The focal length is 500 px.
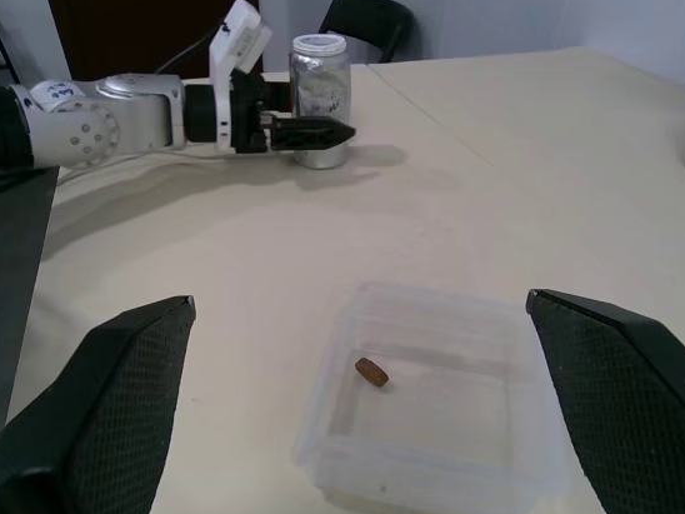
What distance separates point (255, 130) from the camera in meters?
0.417

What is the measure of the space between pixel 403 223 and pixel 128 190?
0.236m

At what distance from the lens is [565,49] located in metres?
0.784

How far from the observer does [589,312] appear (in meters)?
0.083

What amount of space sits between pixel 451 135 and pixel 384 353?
0.312 m

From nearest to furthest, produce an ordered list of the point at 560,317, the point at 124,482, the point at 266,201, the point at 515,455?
the point at 124,482
the point at 560,317
the point at 515,455
the point at 266,201

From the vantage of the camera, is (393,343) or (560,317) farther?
(393,343)

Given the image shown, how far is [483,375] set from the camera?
0.273 meters

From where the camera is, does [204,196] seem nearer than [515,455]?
No

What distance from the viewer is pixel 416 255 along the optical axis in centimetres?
35.4

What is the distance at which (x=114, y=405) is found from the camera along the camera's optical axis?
64mm

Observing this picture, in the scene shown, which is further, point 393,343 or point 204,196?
point 204,196

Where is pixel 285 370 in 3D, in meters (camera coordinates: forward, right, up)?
(0.268, -0.031, -0.062)

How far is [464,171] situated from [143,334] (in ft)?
1.370

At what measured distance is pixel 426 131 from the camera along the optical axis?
527 mm

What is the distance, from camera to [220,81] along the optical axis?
0.394 metres

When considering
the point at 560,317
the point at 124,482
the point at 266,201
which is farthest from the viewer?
the point at 266,201

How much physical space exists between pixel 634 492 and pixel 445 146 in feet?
1.493

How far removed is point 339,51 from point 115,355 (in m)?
0.406

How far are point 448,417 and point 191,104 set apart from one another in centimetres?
30.8

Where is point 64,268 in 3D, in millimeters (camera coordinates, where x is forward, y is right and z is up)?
(338, -196, -8)

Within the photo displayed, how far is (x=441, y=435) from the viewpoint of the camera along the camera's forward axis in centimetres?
24.2

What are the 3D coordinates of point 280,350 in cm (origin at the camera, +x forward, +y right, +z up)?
(27.8, -3.5, -5.3)
